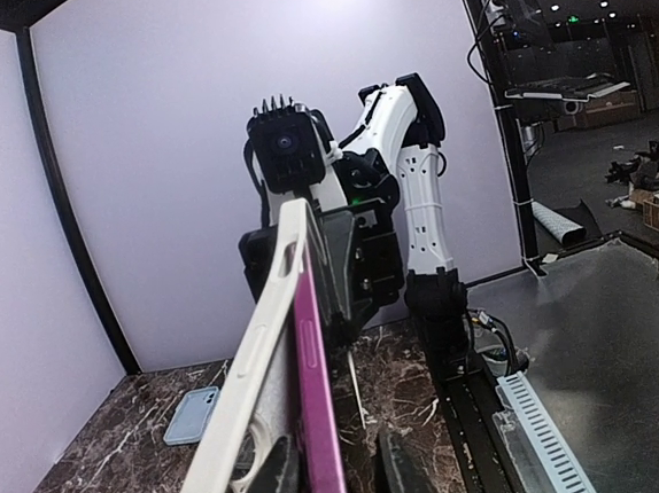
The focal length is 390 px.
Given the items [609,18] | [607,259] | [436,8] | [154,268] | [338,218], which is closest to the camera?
[338,218]

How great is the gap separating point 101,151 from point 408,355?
78.5 centimetres

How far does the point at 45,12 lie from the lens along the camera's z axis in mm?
2069

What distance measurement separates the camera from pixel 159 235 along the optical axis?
835mm

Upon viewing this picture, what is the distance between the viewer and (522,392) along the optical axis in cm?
46.5

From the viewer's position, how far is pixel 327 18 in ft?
2.24

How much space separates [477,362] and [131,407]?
0.67 m

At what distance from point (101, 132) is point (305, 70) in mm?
487

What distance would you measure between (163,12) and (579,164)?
5276mm

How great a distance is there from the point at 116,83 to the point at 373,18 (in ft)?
1.87

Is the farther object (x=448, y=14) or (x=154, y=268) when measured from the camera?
(x=154, y=268)

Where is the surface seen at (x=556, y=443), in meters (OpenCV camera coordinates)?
(0.261, 0.228, 0.364)

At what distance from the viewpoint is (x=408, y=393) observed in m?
0.55

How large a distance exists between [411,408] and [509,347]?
18.3 cm

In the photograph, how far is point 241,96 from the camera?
2.418 feet

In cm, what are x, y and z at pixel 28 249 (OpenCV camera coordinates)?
(-65.7, 0.8, 68.6)

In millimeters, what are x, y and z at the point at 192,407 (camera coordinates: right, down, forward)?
(-253, 298, 657)

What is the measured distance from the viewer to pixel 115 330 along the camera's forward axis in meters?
0.90

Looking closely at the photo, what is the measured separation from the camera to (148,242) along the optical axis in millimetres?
842

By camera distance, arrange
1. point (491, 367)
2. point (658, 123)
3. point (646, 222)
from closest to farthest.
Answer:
point (491, 367) < point (646, 222) < point (658, 123)

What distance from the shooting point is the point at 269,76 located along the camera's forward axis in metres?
0.72

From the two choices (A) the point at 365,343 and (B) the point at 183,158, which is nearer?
(A) the point at 365,343

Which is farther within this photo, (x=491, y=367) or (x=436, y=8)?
(x=436, y=8)
